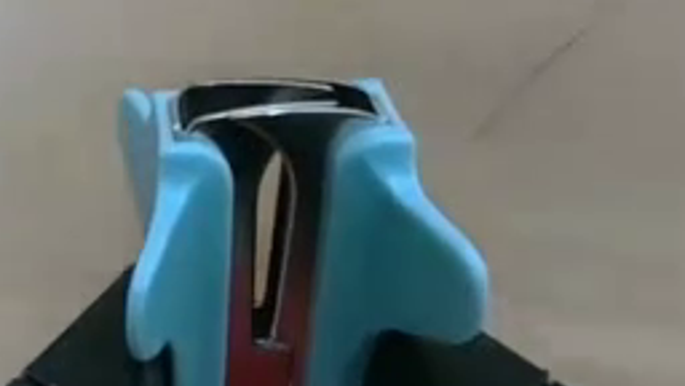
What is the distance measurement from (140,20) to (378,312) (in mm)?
55

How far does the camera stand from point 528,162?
12.3cm

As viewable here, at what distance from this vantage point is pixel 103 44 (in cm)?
11.7

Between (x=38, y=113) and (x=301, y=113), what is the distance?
53 millimetres

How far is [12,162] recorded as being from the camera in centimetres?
12.1

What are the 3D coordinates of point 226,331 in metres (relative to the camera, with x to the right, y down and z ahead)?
(-0.012, 0.014, 0.090)

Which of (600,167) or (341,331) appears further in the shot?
(600,167)

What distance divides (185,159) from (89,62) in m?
0.05

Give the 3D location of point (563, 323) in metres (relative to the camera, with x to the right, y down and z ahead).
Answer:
(0.030, 0.018, 0.129)

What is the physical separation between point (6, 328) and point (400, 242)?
2.94 inches

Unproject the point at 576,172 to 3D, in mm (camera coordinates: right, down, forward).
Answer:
(30, -3, 123)

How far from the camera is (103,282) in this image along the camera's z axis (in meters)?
0.13

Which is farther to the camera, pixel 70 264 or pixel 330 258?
pixel 70 264

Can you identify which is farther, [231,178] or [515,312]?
[515,312]

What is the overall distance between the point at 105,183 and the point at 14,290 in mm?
23

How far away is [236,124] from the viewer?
0.09 meters

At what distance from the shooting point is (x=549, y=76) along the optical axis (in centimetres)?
12.0

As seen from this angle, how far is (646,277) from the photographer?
0.417 ft

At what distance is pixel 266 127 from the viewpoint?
0.09 meters

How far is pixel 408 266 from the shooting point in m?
0.08
